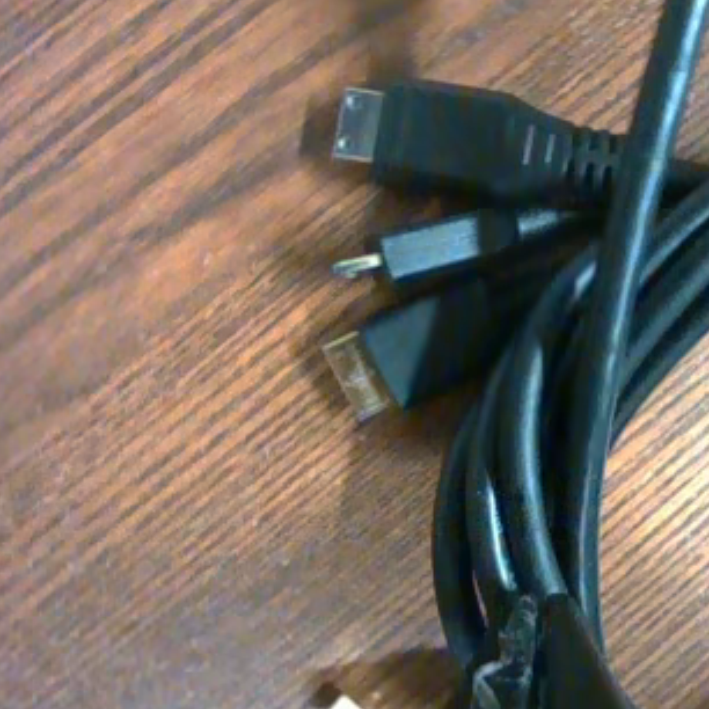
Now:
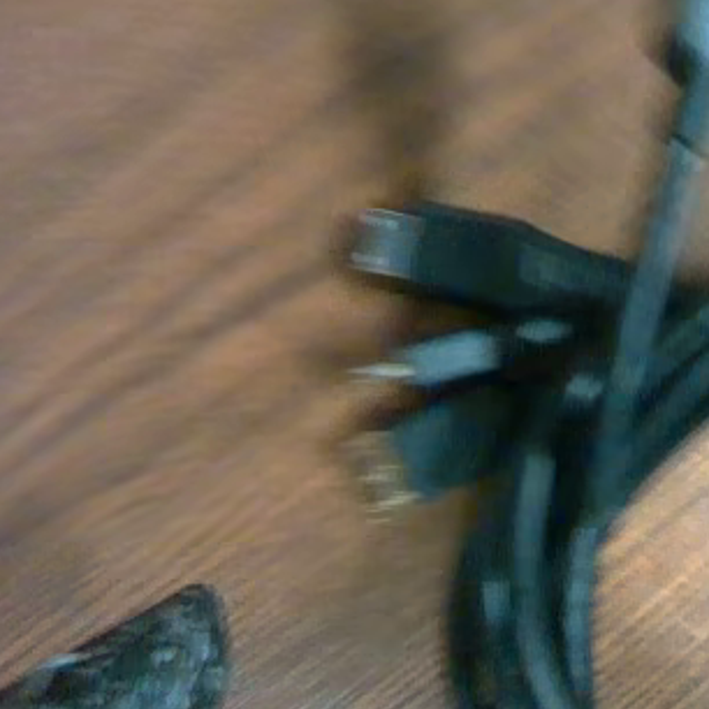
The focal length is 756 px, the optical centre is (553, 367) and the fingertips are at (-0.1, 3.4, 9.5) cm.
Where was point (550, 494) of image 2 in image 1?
[542, 396]
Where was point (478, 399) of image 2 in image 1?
[464, 298]
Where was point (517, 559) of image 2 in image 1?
[512, 463]
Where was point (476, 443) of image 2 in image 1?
[462, 343]
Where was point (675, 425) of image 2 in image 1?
[678, 314]
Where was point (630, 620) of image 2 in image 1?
[635, 539]
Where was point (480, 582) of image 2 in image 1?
[473, 490]
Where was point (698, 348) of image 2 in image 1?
[703, 224]
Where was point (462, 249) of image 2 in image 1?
[441, 128]
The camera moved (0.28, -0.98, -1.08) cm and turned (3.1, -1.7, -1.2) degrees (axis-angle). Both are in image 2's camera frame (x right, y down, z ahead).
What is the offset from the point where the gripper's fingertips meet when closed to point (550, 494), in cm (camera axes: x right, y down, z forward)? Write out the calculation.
In image 1: (542, 396)
Lens distortion: small
Corrected for the turn = (542, 396) rotated by (-3.1, 1.7, 1.2) degrees = (563, 437)
Shift in y = 437 − 494 = -57 px
Pixels from centre = 437 − 367 = 70 px
Depth = (focal length × move down − pixels from centre × move ahead) / shift = (756 × (-0.98) − 70 × (-1.08)) / (-57) = (-740.88 − (-75.6)) / (-57) = -665.28 / (-57) = 11.7 cm
Right of the camera = (x − centre x) × depth / focal length = (550 − 553) × 11.7 / 756 = 0.0 cm
Down from the camera = (y − centre y) × depth / focal length = (494 − 367) × 11.7 / 756 = 2.0 cm
Offset = (right, down, depth) − fingertips = (0.0, 2.0, 11.7) − (-0.1, 3.4, 9.5) = (0.1, -1.4, 2.2) cm
Between the fingers? no
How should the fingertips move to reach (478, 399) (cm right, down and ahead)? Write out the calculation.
In image 1: (464, 298)
Lens distortion: small
Corrected for the turn = (464, 298) rotated by (-3.1, 1.7, 1.2) degrees = (488, 338)
Shift in y = 338 − 399 = -61 px
Pixels from centre = 338 − 367 = -29 px
Depth = (focal length × move down − pixels from centre × move ahead) / shift = (756 × (-0.98) − (-29) × (-1.08)) / (-61) = (-740.88 − 31.32) / (-61) = -772.2 / (-61) = 12.7 cm
Right of the camera = (x − centre x) × depth / focal length = (478 − 553) × 12.7 / 756 = -1.3 cm
Down from the camera = (y − centre y) × depth / focal length = (399 − 367) × 12.7 / 756 = 0.5 cm
Offset = (right, down, depth) − fingertips = (-1.3, 0.5, 12.7) − (-0.1, 3.4, 9.5) = (-1.2, -2.9, 3.2) cm
Between the fingers? no
